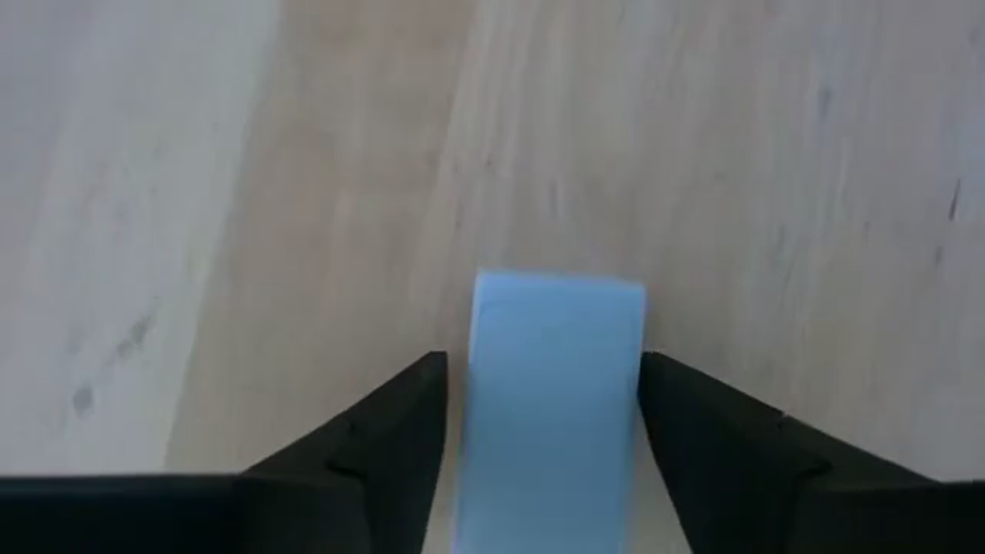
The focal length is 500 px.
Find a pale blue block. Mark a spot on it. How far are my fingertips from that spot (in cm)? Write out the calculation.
Where the fingertips would meet: at (542, 369), depth: about 11.0 cm
Pale blue block: at (556, 347), depth: about 9.7 cm
Ahead = object depth - fingertip depth = 9.7 - 11.0 = -1.3 cm
Right of the fingertips: about 0.1 cm
Down from the fingertips: about -0.7 cm
Distance = sqrt(ahead^2 + right^2 + down^2) = sqrt((-1.3)^2 + 0.1^2 + (-0.7)^2) = 1.5 cm
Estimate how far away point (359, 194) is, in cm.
11.5
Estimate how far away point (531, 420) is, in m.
0.096
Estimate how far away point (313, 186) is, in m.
0.116
